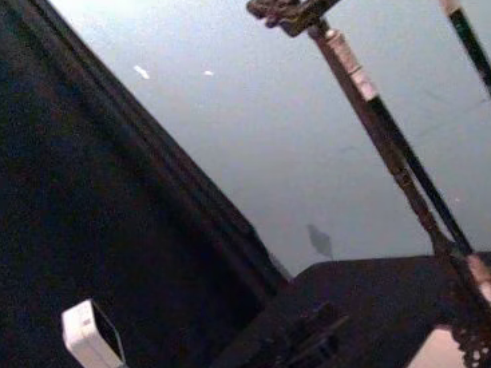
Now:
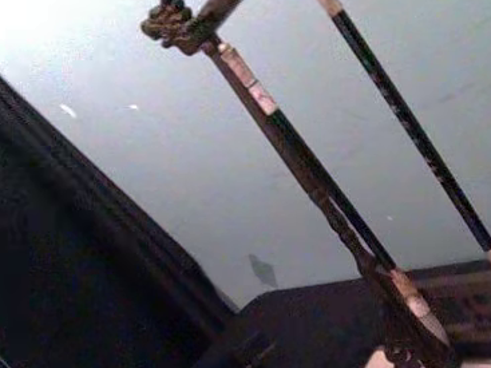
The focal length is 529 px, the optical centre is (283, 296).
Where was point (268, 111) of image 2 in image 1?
[367, 97]
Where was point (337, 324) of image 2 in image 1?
[396, 299]
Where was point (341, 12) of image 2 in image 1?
[459, 10]
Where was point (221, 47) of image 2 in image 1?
[329, 33]
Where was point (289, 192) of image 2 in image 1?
[358, 166]
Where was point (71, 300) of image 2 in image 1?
[134, 257]
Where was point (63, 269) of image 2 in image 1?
[128, 227]
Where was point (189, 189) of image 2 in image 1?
[255, 157]
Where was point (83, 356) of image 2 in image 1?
[143, 311]
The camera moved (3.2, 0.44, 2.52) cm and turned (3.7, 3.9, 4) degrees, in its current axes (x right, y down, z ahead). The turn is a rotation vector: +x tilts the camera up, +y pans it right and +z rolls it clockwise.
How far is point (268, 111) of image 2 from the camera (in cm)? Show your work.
Same point in image 1: (367, 97)
Lens distortion: small
Corrected for the turn = (367, 97) rotated by (-3.7, -3.9, -4) degrees = (317, 132)
Disparity in x = 317 - 268 = 49 px
Pixels from centre = 317 - 283 = 34 px
Depth = (focal length · move right - pixels from centre · move ahead) / disparity = (529 · 3.2 - 34 · 2.52) / 49 = (1692.8 - 85.68) / 49 = 1607.12 / 49 = 32.8 cm
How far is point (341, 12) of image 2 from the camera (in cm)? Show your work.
Same point in image 1: (459, 10)
Lens distortion: small
Corrected for the turn = (459, 10) rotated by (-3.7, -3.9, -4) degrees = (397, 48)
Disparity in x = 397 - 341 = 56 px
Pixels from centre = 397 - 283 = 114 px
Depth = (focal length · move right - pixels from centre · move ahead) / disparity = (529 · 3.2 - 114 · 2.52) / 56 = (1692.8 - 287.28) / 56 = 1405.52 / 56 = 25.1 cm
